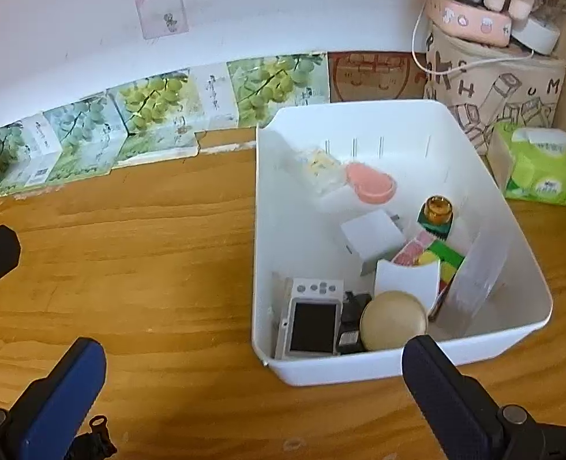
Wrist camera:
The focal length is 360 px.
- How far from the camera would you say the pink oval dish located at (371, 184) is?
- 42.8 cm, roughly.
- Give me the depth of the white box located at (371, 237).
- The camera is 35.7 cm from the white box located at (371, 237).
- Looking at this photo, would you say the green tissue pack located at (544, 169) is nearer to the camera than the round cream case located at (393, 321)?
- no
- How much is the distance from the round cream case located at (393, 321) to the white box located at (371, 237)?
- Close to 11.9 cm.
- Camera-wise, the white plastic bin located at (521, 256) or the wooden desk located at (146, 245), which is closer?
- The white plastic bin, by the look of it.
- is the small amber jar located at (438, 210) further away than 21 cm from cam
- yes
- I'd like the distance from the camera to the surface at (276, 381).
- Around 30.4 cm.
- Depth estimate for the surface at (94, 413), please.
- Approximately 28.7 cm.
